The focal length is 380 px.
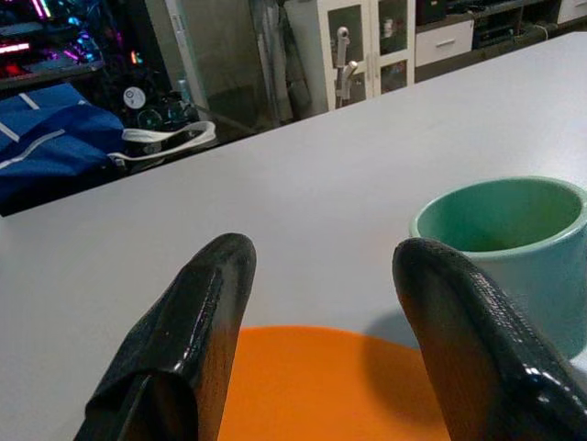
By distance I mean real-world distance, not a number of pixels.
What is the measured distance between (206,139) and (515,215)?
555mm

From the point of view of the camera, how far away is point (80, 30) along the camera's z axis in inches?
37.21

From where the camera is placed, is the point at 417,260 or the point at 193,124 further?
the point at 193,124

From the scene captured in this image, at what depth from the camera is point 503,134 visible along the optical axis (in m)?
0.460

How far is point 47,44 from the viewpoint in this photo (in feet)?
3.051

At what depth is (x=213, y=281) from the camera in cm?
7.2

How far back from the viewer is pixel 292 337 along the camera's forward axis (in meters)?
0.215

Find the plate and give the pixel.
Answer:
(321, 385)

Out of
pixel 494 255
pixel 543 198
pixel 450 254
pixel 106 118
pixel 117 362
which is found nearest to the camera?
pixel 117 362

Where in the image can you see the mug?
(515, 248)

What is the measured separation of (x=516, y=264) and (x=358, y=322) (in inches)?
3.92

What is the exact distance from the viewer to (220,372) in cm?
7.3

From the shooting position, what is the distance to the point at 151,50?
97.7 centimetres

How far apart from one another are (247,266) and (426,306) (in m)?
0.047

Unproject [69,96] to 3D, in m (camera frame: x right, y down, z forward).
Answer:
(-0.375, -0.200, 0.598)

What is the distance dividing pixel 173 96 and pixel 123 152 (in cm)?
29.6

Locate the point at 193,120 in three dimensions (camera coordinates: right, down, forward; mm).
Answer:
(-225, -212, 790)

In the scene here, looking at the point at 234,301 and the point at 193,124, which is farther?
the point at 193,124

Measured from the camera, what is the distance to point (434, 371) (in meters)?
0.090
